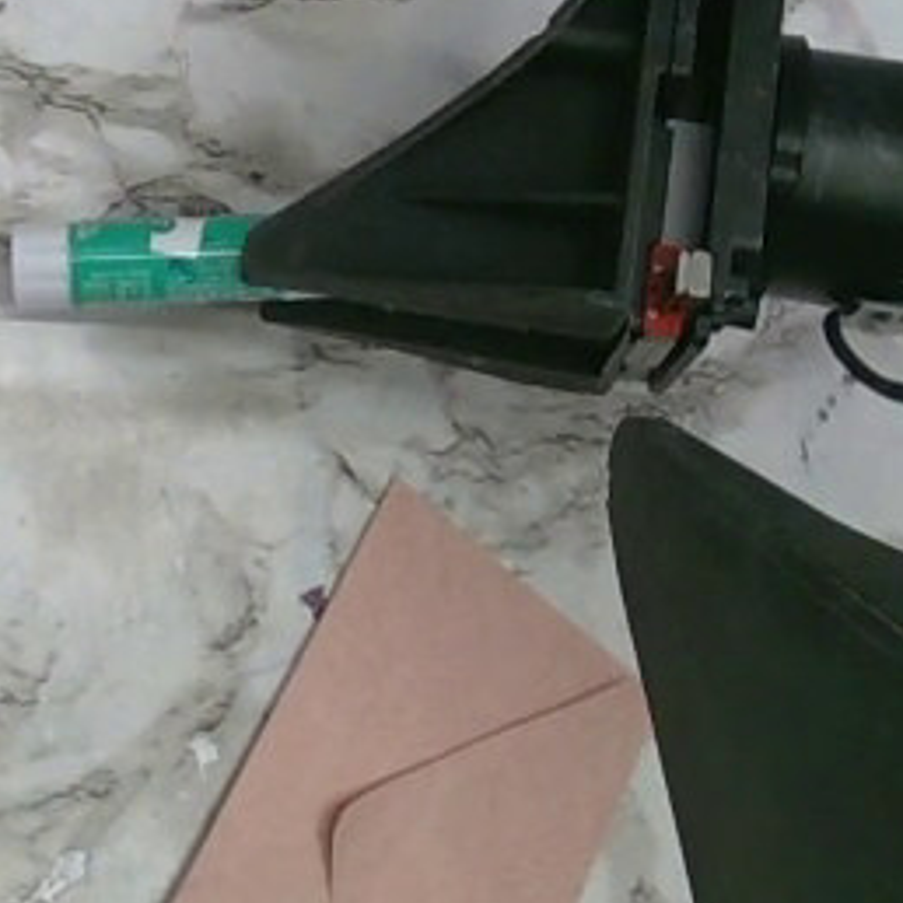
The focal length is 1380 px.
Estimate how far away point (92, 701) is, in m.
0.31
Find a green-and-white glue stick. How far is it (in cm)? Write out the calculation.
Location: (134, 260)
Opposite edges: (11, 270), (238, 258)
Span in the image = √((238 - 11)² + (270 - 258)²) = 227 px
Physical span ≈ 5.0 cm
Depth = focal length · physical span / span in the image = 1380 · 5.0 / 227 = 30.4 cm
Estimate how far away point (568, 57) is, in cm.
28.8
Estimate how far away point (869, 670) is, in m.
0.09
